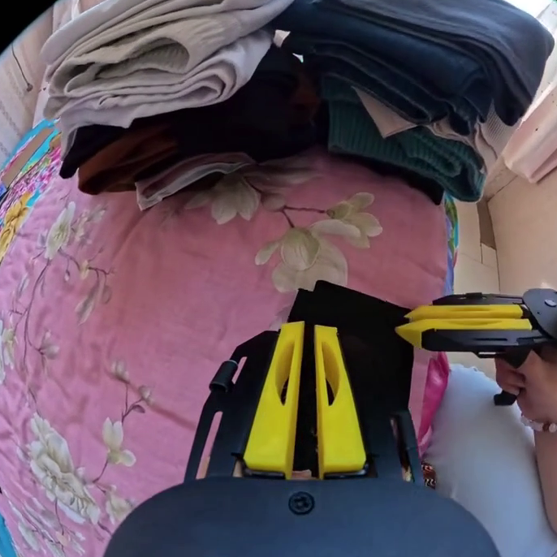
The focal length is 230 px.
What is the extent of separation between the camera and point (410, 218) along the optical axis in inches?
12.25

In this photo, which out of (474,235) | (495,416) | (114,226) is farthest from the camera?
(474,235)

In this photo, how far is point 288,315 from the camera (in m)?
0.26

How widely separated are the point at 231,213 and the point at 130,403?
282mm

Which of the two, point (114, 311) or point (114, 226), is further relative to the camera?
point (114, 226)

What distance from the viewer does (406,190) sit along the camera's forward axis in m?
0.33

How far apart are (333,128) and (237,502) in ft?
1.26

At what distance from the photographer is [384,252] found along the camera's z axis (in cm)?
28.9

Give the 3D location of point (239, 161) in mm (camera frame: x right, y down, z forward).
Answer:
(-68, -193, 359)

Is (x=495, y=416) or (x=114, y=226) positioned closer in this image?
(x=495, y=416)

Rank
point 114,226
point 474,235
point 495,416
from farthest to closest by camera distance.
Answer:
point 474,235 > point 114,226 > point 495,416

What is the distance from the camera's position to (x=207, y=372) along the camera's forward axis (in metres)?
0.24

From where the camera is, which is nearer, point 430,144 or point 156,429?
point 156,429

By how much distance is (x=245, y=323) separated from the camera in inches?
10.17

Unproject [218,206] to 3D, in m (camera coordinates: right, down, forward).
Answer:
(-0.087, -0.106, 0.328)

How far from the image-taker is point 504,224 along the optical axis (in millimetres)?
1067

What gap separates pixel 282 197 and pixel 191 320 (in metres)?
0.21

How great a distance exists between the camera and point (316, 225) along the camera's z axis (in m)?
0.31

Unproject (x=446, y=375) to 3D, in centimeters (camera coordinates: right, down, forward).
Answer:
(25.2, 13.7, 26.2)

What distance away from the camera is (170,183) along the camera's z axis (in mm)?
339

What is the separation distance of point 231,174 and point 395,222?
0.860ft

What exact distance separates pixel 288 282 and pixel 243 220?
0.11 metres

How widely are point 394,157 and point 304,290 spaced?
246mm
